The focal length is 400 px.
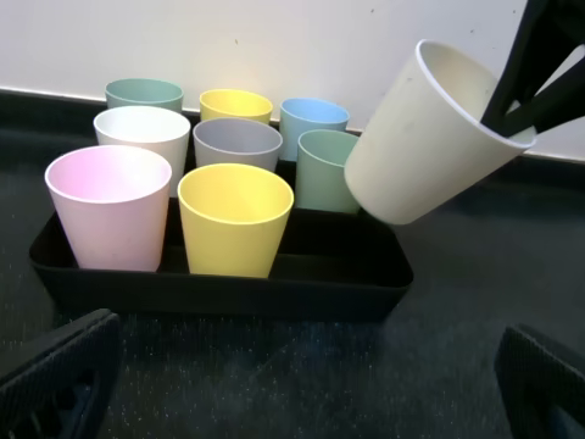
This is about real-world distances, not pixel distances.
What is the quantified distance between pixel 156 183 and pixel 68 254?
0.083 metres

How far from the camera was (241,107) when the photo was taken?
1.397 feet

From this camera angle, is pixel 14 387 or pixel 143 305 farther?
pixel 143 305

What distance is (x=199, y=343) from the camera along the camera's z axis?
0.261 m

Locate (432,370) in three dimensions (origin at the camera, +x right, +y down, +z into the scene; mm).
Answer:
(97, 104, 273)

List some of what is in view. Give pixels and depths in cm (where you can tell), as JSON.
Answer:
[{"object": "yellow cup", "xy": [233, 220]}, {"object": "white cup", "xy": [432, 145], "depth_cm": 19.2}, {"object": "black tray", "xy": [272, 293], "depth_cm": 27.0}]

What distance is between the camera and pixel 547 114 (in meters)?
0.173

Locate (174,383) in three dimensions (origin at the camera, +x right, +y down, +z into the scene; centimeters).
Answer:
(-7.0, 9.8, 23.4)

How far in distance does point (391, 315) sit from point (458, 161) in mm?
157

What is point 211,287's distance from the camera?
0.262m

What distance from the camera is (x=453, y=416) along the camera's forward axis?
9.68 inches

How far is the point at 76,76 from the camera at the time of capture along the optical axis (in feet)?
1.399

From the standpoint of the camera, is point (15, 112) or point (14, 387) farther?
point (15, 112)

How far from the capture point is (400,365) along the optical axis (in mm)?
272

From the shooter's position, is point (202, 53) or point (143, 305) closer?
point (143, 305)

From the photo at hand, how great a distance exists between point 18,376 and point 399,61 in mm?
468

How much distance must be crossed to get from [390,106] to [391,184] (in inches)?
1.64

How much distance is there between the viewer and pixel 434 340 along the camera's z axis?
0.295 metres
